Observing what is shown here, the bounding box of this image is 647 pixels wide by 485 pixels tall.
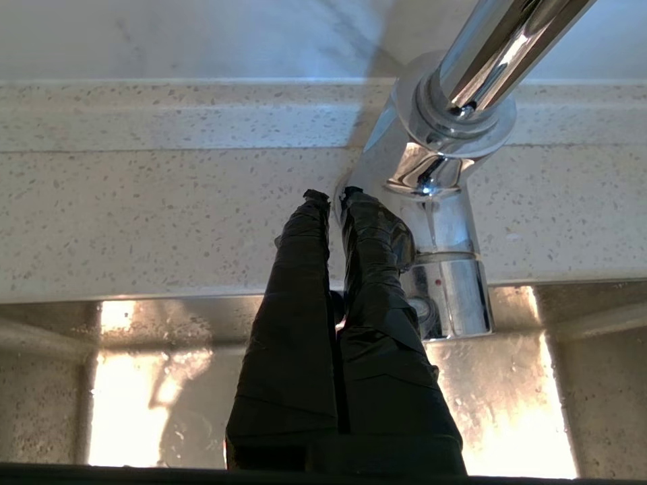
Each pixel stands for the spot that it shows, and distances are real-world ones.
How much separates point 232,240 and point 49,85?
4.50 inches

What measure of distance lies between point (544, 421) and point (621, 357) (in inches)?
4.06

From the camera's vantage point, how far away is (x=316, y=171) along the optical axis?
0.827 ft

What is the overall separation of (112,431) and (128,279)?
0.751 feet

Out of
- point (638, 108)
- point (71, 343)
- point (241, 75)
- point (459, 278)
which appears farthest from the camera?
point (71, 343)

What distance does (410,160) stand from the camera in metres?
0.161

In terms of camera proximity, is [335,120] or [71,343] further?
[71,343]

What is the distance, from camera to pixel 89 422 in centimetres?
37.0

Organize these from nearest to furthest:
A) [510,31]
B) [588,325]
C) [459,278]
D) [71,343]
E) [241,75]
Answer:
[510,31]
[459,278]
[241,75]
[71,343]
[588,325]

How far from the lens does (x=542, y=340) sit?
1.528ft

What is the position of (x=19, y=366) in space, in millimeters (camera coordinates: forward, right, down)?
(279, -207, 85)

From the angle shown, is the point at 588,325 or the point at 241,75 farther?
the point at 588,325

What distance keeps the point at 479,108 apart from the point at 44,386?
34.3 centimetres

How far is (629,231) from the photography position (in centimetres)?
28.1

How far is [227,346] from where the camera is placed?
1.330ft

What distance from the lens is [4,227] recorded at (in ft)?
0.710

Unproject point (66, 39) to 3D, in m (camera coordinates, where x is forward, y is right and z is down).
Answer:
(0.171, -0.105, -0.083)

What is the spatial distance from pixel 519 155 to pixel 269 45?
0.169 meters

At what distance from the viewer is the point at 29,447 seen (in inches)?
11.50

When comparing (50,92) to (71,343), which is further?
(71,343)

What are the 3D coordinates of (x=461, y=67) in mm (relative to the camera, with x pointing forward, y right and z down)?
(134, 40, -51)

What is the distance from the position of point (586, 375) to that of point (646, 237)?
0.198 metres

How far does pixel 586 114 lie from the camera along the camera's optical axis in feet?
0.853
